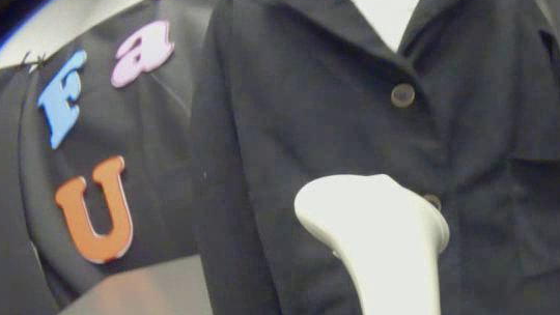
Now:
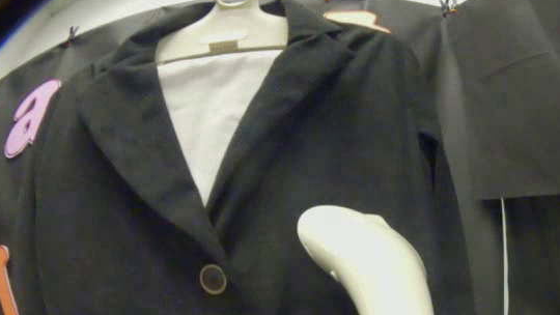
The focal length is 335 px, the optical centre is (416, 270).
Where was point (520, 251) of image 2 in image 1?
out of view
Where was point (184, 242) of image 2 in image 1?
[383, 75]
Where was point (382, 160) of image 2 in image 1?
[519, 44]
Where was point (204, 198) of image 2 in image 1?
[394, 53]
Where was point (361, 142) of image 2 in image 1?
[503, 32]
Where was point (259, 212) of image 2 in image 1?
[438, 65]
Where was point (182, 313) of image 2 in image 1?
[377, 123]
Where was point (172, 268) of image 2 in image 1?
[371, 93]
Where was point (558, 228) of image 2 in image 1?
out of view
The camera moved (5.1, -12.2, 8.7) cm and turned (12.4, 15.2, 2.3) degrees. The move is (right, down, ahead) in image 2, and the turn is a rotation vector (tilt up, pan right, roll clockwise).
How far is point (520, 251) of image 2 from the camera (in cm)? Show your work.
Match in image 1: out of view, so can't triangulate
Estimated depth ≈ 85.3 cm
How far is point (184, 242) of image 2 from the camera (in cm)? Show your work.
Match in image 1: (383, 75)
Lens distortion: too large to triangulate
Estimated depth ≈ 18.7 cm
